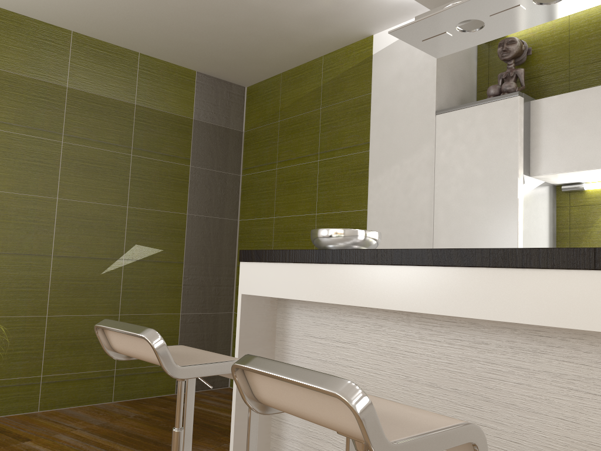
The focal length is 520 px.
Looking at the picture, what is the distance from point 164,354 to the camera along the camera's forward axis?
155 centimetres

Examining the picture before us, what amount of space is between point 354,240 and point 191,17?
2.27 m

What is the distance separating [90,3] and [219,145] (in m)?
1.58

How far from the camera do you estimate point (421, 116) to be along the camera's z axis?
3322 mm

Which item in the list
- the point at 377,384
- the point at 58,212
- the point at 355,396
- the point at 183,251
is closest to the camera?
the point at 355,396

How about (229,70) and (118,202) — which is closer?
(118,202)

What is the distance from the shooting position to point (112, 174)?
402 cm

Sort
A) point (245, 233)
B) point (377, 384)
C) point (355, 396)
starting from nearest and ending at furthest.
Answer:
point (355, 396), point (377, 384), point (245, 233)

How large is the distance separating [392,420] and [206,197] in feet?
12.0

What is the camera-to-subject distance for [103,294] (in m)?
3.94

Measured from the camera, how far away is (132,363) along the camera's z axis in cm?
407

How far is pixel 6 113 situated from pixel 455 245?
3.09 metres

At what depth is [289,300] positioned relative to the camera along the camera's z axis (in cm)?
237

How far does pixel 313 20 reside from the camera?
3540 mm

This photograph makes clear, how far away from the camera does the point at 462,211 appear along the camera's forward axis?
304 cm

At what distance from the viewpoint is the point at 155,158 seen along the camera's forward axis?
4257 mm

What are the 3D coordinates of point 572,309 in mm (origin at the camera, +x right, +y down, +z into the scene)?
(655, 201, 1253)

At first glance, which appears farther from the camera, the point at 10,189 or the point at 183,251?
the point at 183,251

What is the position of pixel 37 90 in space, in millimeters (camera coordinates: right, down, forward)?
(-1865, -955, 3688)

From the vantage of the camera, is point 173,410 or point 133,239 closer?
point 173,410

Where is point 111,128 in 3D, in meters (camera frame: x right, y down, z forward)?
(-1.46, -0.75, 4.03)

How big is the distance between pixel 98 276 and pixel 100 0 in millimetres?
1940

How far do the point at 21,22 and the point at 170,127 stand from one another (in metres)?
1.27
